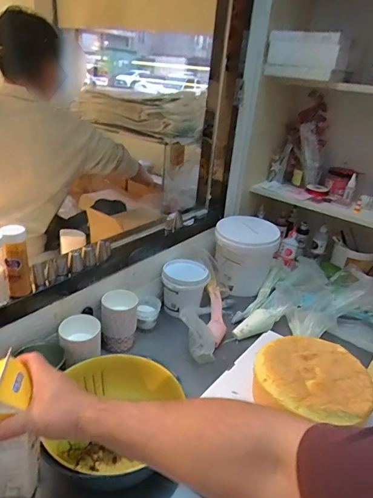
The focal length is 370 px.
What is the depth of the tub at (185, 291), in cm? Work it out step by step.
Opposite edges: (177, 259), (177, 317)
Physical span ~ 16.9 cm
Apparent span = 317 - 259 = 58 px
Distance = focal length * physical span / apparent span = 370 * 16.9 / 58 = 107.8 cm
